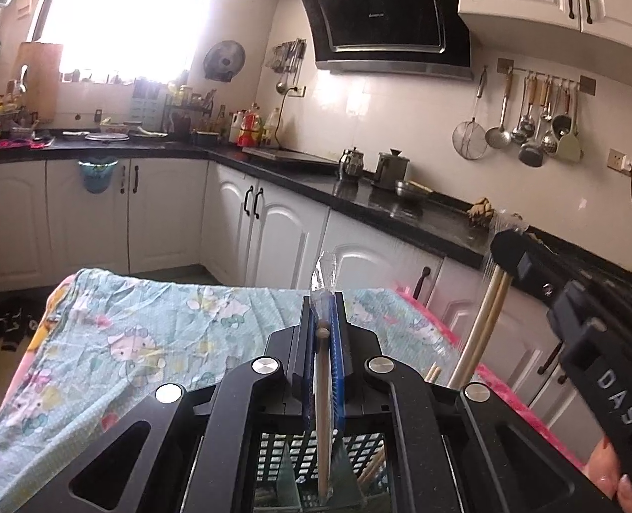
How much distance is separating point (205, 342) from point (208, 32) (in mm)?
1990

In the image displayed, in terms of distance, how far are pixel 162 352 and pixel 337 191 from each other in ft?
2.379

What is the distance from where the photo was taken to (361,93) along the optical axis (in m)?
1.413

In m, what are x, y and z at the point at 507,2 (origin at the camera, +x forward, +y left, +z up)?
(0.590, -0.629, 0.807)

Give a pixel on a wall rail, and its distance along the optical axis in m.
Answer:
(538,74), 0.812 m

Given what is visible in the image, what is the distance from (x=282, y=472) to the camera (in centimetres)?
21.5

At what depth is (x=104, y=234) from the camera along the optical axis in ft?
3.868

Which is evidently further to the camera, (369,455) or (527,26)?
(527,26)

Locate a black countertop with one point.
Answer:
(368, 200)

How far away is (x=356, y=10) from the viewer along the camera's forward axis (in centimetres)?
108.8

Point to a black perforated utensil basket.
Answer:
[278, 466]

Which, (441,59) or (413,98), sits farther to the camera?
(413,98)

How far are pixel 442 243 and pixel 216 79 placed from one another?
179.6 centimetres

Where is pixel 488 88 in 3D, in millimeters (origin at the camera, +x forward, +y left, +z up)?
(975, -708, 672)

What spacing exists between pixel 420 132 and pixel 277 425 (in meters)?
1.385

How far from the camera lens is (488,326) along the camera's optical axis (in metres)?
0.138

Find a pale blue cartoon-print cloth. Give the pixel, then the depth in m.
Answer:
[128, 340], 0.403 m

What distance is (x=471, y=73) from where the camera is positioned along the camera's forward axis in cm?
95.0

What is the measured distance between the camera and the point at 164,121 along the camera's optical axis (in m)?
1.596

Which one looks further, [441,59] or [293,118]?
[293,118]

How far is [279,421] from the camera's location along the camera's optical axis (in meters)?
0.070
